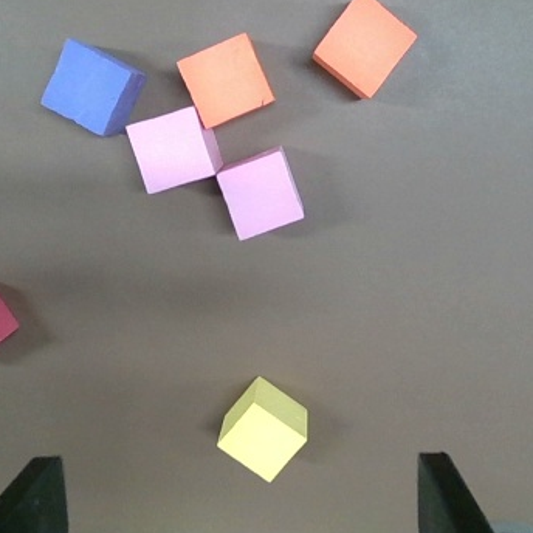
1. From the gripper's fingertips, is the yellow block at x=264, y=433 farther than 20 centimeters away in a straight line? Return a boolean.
True
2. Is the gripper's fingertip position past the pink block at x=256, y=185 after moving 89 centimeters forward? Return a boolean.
True
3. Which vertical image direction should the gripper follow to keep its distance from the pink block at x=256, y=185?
Down
